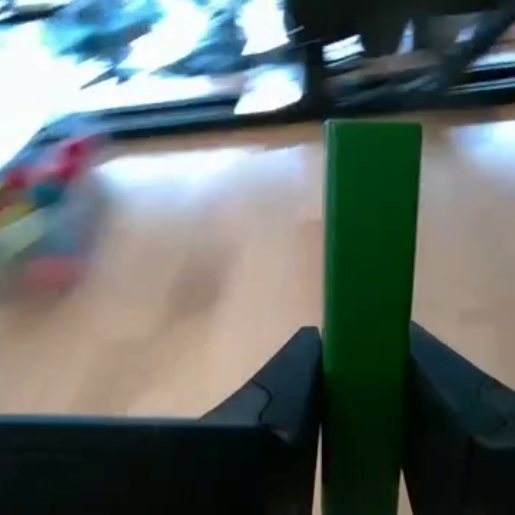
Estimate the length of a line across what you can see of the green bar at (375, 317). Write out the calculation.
Actual size ~ 1.5 cm
Edges: (323, 317), (409, 318)
Size in pixels = sqrt((409 - 323)**2 + (318 - 317)**2) = 86 px
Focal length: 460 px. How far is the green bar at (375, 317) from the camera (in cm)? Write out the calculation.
Distance from the camera = focal length * actual size / size in pixels = 460 * 1.5 / 86 = 8.0 cm
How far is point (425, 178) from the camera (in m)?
0.444
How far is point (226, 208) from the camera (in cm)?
45.3
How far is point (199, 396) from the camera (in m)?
0.305
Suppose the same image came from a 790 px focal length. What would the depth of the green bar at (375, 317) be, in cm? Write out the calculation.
Distance from the camera = focal length * actual size / size in pixels = 790 * 1.5 / 86 = 13.8 cm
